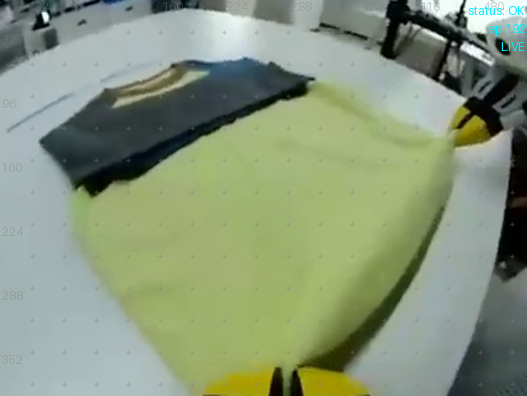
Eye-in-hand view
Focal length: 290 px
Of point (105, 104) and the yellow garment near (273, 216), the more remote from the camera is point (105, 104).
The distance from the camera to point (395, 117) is 35.7cm.
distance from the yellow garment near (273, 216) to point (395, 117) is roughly 25.5cm
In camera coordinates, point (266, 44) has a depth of 55.4cm.
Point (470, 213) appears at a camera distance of 23.8cm.
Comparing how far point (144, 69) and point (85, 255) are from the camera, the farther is point (144, 69).
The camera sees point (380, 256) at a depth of 18.2cm.
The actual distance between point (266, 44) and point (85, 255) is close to 53.5cm.
